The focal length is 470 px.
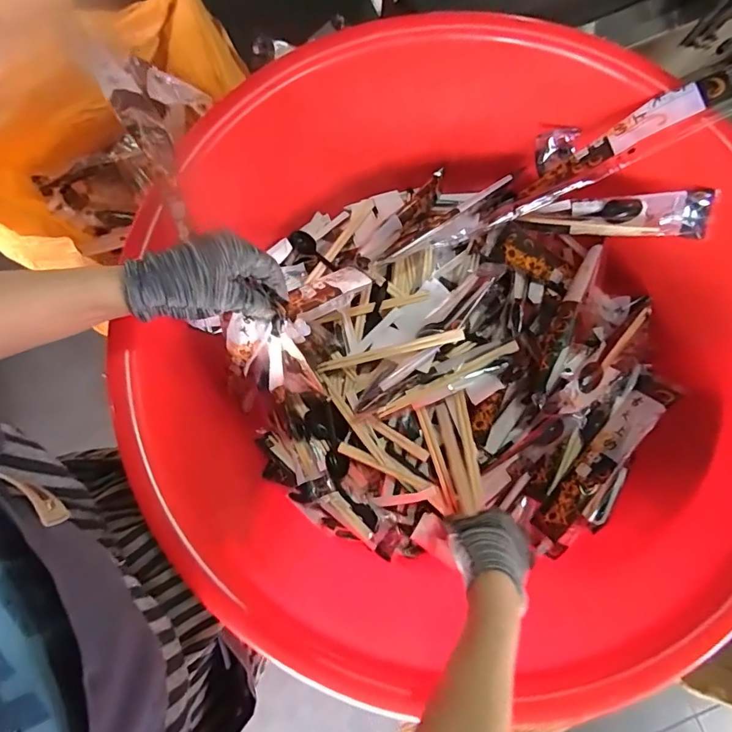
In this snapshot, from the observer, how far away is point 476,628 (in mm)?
353

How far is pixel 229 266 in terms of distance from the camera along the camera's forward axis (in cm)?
38.4

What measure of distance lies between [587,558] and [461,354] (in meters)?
0.28

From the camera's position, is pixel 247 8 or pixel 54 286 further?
pixel 247 8

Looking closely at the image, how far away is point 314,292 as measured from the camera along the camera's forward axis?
500 mm

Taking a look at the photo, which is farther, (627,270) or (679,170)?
(627,270)

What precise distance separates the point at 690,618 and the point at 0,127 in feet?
3.28

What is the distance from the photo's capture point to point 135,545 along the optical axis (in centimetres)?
39.2

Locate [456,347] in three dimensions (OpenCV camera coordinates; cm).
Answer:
(11.6, -2.3, 59.6)

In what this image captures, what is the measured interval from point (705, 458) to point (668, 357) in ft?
0.46

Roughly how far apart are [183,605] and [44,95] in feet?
2.26

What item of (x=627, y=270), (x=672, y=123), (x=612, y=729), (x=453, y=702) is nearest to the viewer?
(x=453, y=702)

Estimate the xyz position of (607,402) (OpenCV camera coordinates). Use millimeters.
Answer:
(304, 46, 589)

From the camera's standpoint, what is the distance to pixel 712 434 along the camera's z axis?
504 mm

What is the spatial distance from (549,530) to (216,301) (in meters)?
0.46

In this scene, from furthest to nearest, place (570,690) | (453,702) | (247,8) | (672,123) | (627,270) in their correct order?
(247,8)
(627,270)
(672,123)
(570,690)
(453,702)

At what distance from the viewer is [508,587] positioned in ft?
1.19

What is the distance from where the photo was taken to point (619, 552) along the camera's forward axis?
506mm

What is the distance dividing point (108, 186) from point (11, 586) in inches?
29.46

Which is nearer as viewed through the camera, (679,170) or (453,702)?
(453,702)

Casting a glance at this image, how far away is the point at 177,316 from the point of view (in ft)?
1.25

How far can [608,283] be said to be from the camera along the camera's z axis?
632mm

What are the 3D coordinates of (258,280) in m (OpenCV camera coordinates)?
(-0.095, -0.076, 0.415)
